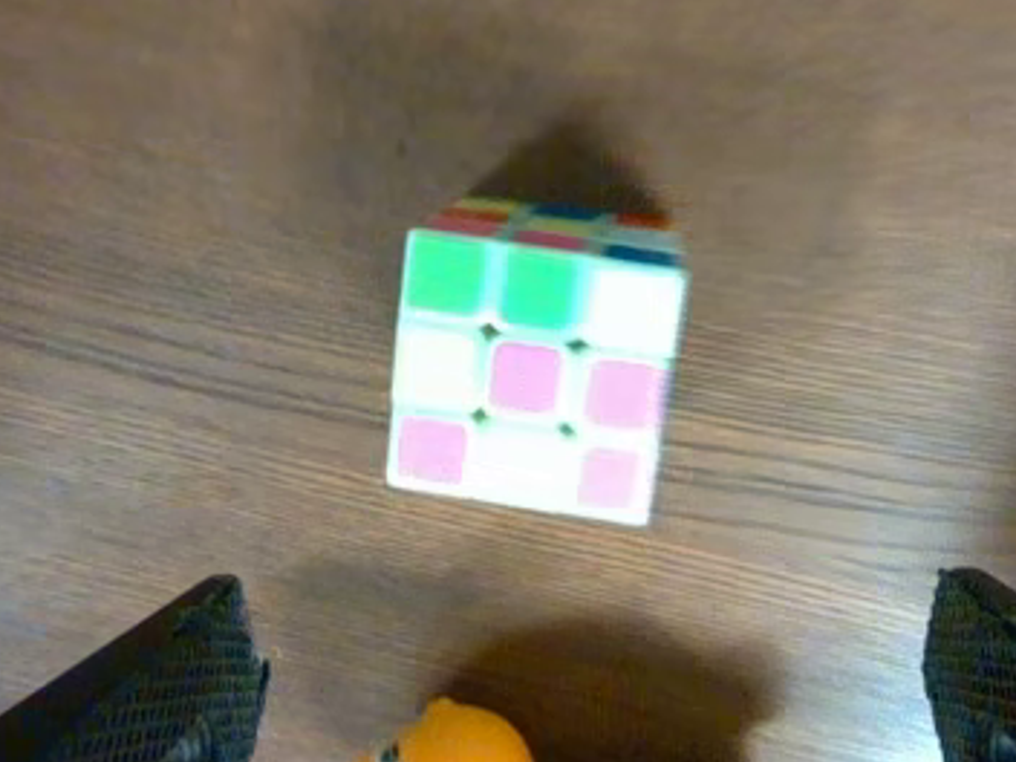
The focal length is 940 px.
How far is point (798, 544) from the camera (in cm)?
25.8
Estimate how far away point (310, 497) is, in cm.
26.5
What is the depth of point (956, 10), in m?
0.22
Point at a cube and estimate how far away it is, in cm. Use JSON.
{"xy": [538, 327], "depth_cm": 18.9}
